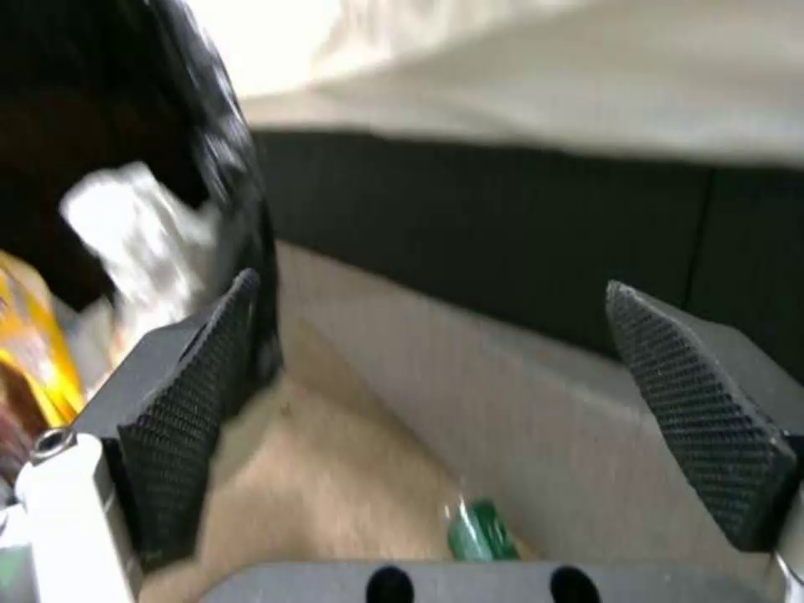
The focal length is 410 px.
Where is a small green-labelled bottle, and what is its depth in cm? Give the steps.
Location: (479, 530)
Endpoints: (447, 530), (506, 528)
Apparent span = √((506 - 447)² + (530 - 528)²) = 59 px
Real span ≈ 5.7 cm
Depth = focal length × real span / apparent span = 410 × 5.7 / 59 = 39.6 cm
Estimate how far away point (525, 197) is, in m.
0.31
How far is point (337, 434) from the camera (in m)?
0.53
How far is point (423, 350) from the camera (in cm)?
43.1
